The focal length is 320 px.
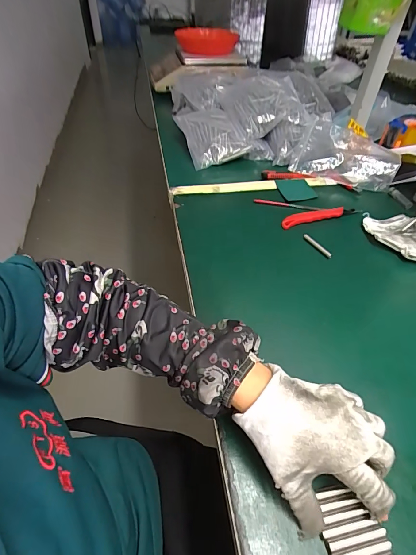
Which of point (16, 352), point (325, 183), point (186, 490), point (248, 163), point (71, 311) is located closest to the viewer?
point (16, 352)

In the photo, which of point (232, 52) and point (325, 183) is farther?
point (232, 52)

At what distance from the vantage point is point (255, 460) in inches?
11.51

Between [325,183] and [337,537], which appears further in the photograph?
[325,183]

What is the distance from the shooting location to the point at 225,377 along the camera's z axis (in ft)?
0.89

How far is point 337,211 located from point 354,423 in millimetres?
403

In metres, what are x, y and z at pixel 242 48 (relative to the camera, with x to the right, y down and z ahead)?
(0.162, -1.081, 1.525)

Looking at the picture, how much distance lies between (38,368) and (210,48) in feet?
3.82

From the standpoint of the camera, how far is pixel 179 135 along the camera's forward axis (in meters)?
0.80

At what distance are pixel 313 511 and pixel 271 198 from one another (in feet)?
1.65

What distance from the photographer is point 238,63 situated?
112.3cm

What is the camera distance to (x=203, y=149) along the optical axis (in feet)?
2.35

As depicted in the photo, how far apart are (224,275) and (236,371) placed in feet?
1.36

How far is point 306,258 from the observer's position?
58.9cm

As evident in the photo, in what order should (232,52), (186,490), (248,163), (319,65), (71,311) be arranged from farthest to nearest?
1. (319,65)
2. (232,52)
3. (248,163)
4. (186,490)
5. (71,311)

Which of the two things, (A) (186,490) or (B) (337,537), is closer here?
(B) (337,537)

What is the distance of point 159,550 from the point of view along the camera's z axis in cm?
35.3

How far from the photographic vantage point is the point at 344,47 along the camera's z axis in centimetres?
169.7

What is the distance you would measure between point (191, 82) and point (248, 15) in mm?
1085

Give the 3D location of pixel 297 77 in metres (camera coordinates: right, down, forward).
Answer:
(0.238, -0.530, 0.855)

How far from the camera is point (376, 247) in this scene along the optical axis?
52.9 centimetres

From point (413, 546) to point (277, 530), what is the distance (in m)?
0.10

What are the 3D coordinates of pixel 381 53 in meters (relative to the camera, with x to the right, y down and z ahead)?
(0.351, -0.454, 0.653)
